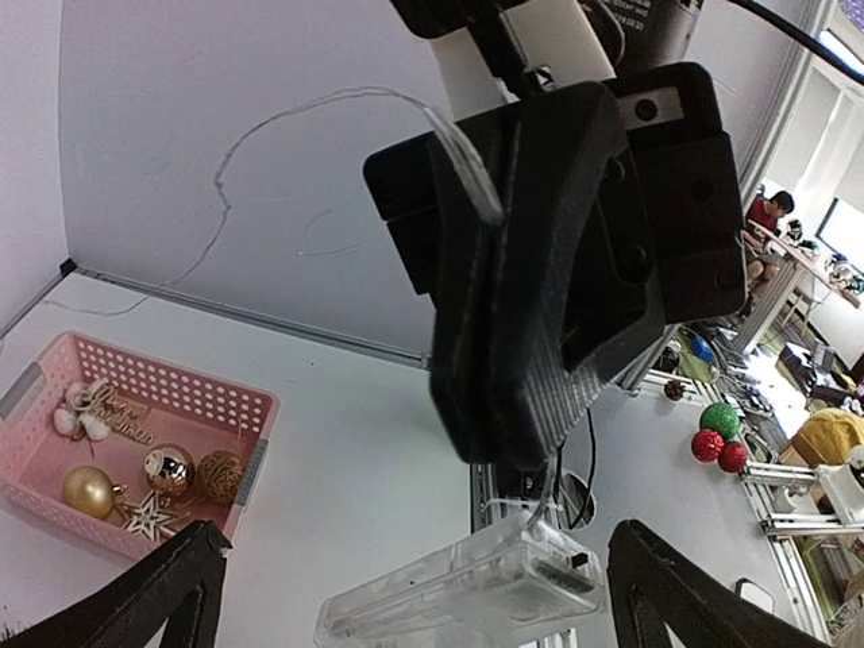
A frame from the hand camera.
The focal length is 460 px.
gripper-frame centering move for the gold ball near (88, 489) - 0.324 meters to the left and 0.213 meters down
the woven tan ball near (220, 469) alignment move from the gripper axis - 0.201 meters to the left and 0.229 meters down
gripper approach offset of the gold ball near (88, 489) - 0.178 meters
